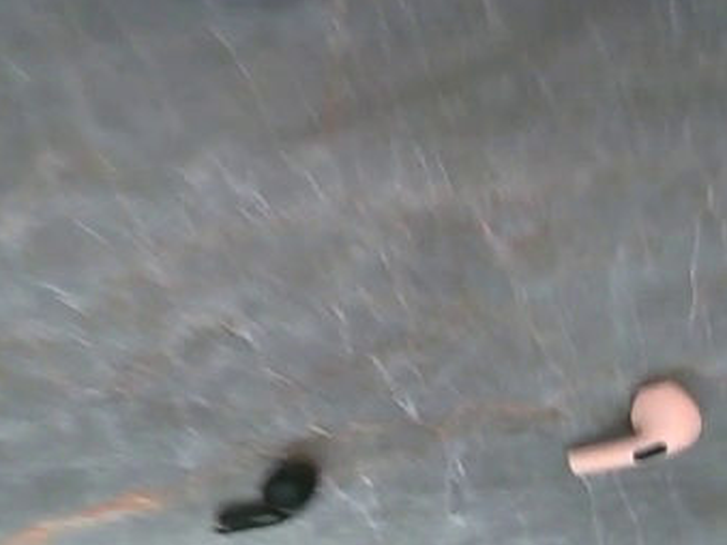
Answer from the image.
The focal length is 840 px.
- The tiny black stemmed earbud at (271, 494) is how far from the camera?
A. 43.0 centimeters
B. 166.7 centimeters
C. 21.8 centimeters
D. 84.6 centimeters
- C. 21.8 centimeters
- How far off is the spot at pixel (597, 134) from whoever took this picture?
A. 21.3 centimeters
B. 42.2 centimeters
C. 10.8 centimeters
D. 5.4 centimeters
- A. 21.3 centimeters
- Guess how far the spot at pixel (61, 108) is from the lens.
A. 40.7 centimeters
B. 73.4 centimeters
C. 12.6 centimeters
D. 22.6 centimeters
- D. 22.6 centimeters
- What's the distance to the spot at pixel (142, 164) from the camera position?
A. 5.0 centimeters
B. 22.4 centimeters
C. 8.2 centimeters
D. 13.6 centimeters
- B. 22.4 centimeters
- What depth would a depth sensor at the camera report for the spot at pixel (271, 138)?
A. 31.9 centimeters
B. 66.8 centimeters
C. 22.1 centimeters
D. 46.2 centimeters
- C. 22.1 centimeters
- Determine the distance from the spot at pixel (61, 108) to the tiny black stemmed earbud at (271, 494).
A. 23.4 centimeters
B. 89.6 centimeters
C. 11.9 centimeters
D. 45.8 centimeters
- C. 11.9 centimeters
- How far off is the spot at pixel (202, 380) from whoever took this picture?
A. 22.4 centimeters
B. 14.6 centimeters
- A. 22.4 centimeters
